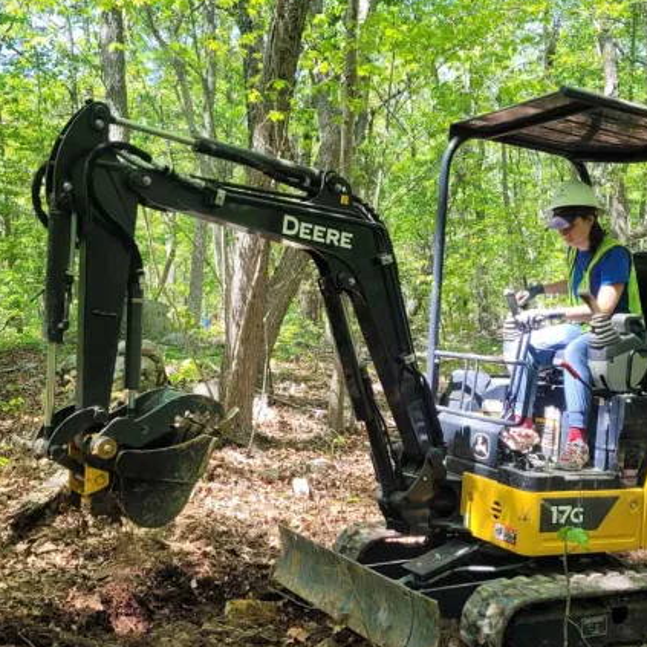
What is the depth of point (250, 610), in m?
4.730
